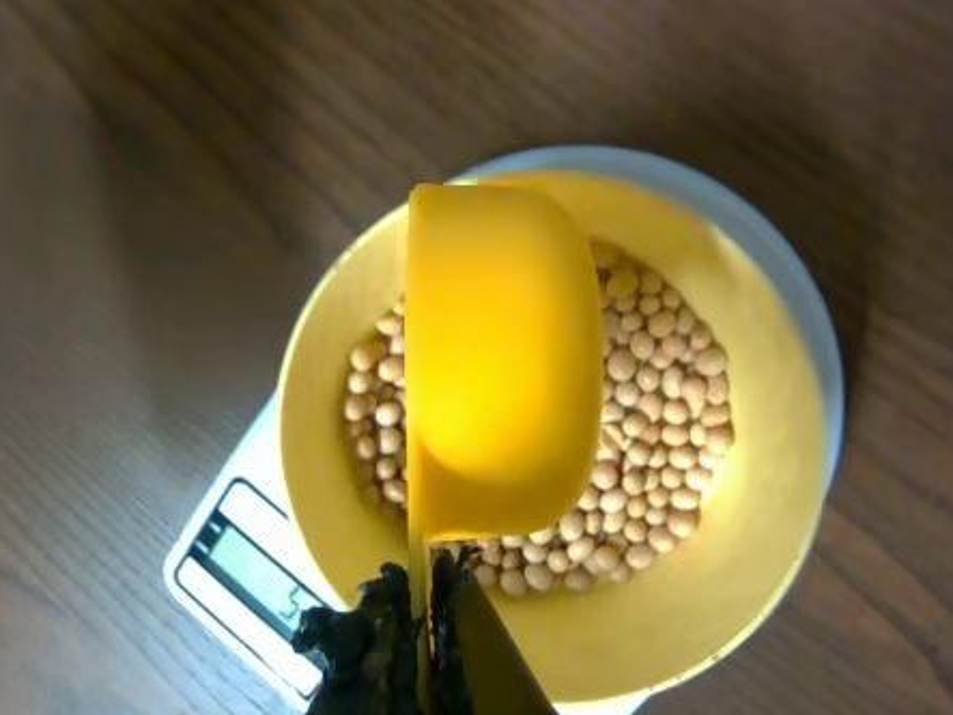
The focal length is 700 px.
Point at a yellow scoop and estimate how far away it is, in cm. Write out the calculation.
Position in the image: (504, 352)
Edge pixels: (503, 188), (503, 535)
Apparent span = 535 - 188 = 347 px
Real span ≈ 5.3 cm
Distance from the camera = focal length × real span / apparent span = 700 × 5.3 / 347 = 10.7 cm
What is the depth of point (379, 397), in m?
0.187
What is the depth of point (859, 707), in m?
0.219
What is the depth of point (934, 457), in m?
0.206
